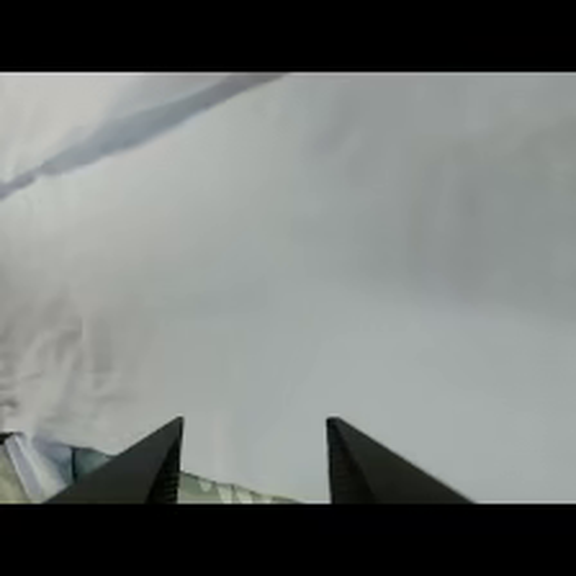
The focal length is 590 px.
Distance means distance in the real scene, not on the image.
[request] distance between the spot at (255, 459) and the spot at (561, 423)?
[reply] around 165 mm
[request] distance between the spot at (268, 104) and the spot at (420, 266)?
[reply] around 93 mm
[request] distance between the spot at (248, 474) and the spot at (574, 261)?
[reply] around 207 mm
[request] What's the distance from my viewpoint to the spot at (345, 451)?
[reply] around 170 mm
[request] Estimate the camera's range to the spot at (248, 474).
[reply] around 327 mm
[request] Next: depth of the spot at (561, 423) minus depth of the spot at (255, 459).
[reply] around -126 mm
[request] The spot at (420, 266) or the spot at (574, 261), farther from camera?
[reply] the spot at (420, 266)
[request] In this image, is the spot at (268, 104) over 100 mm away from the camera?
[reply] yep
